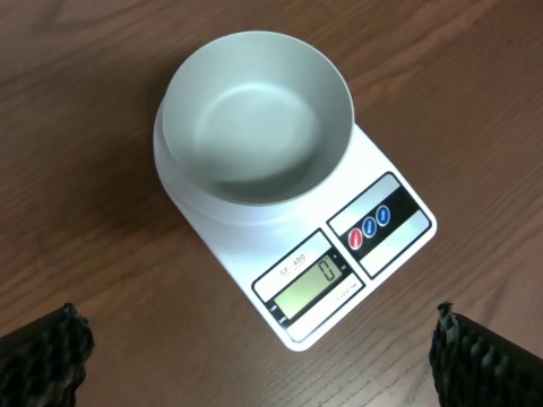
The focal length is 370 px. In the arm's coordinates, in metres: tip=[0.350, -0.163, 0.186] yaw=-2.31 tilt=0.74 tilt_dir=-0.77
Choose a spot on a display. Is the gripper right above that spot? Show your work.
Display: pixel (322, 273)
Spot straight below the gripper: (254, 318)
Error right in the image ≈ 0.050 m
Error up in the image ≈ 0.033 m
Image right, in the arm's axes = (cos(yaw), sin(yaw)) = (cos(-2.31), sin(-2.31)) = (-0.674, -0.739)
Image up, in the arm's axes = (-sin(yaw), cos(yaw)) = (0.739, -0.674)
Move = error right * image right + error up * image up = 0.050 * (-0.674, -0.739) + 0.033 * (0.739, -0.674) = (-0.009, -0.059) m
Target = tip + move = (0.350, -0.163) + (-0.009, -0.059) = (0.341, -0.222) m
Distance to move = sqrt((-0.009)^2 + (-0.059)^2) = 0.060 m
Lined up (within 0.02 m)? 0.060 >= 0.02, so no
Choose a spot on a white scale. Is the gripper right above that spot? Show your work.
White scale: pixel (310, 250)
Spot straight below the gripper: (254, 318)
Error right in the image ≈ 0.040 m
Error up in the image ≈ 0.049 m
Image right, in the arm's axes = (cos(yaw), sin(yaw)) = (cos(-2.31), sin(-2.31)) = (-0.674, -0.739)
Image up, in the arm's axes = (-sin(yaw), cos(yaw)) = (0.739, -0.674)
Move = error right * image right + error up * image up = 0.040 * (-0.674, -0.739) + 0.049 * (0.739, -0.674) = (0.009, -0.063) m
Target = tip + move = (0.350, -0.163) + (0.009, -0.063) = (0.359, -0.226) m
Distance to move = sqrt(0.009^2 + (-0.063)^2) = 0.064 m
Lined up (within 0.02 m)? 0.064 >= 0.02, so no
